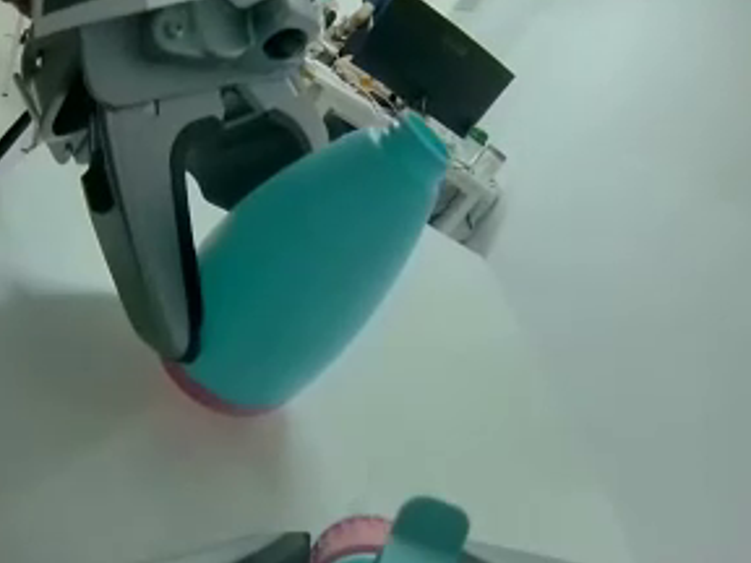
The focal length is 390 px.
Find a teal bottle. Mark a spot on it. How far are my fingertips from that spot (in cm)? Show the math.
Where the fingertips would meet: pixel (340, 518), depth ~ 10.7 cm
Teal bottle: pixel (301, 264), depth ~ 13.2 cm
Ahead = object depth - fingertip depth = 13.2 - 10.7 = 2.5 cm
Right of the fingertips ~ -1.5 cm
Down from the fingertips ~ -7.7 cm
Straight-line distance = sqrt(ahead**2 + right**2 + down**2) = sqrt(2.5**2 + (-1.5)**2 + (-7.7)**2) = 8.2 cm
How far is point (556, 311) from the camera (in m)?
1.312
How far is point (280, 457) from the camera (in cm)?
19.8
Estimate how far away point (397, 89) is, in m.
1.448
